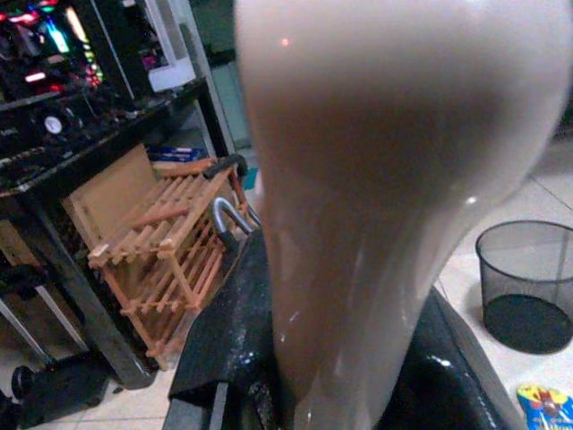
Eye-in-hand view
Query: Quick one: depth of the surface at [287, 408] in centimetres? Round it. Say it as you would aloud.
Result: seven centimetres
Query: how far the surface at [361, 273] from the surface at [287, 408]
Measure in centimetres. Round it. Say it as you would aloud.
Result: three centimetres
Query: How far off is the surface at [392, 165] from whoever took this picture in centimetres? Round it. Say it as you would aloud.
Result: five centimetres
Query: The surface at [517, 376] and the surface at [382, 288]: which of them is farther from the lens?
Result: the surface at [517, 376]
Query: Estimate how far from the lens the surface at [190, 244] is. Measure in centimetres. Round it. Say it as you would aloud.
Result: one hundred fifteen centimetres
Query: The surface at [361, 273] — depth in centimetres? Round it. Say it as you would aloud.
Result: six centimetres
Query: Need depth of the surface at [304, 157] from the camera. Measure in centimetres. Round it. Say it as you would aloud.
Result: six centimetres
Query: Please give distance of the surface at [517, 376] from the surface at [190, 244]. Measure in centimetres. Round it. Say it as you would aloud.
Result: ninety-four centimetres
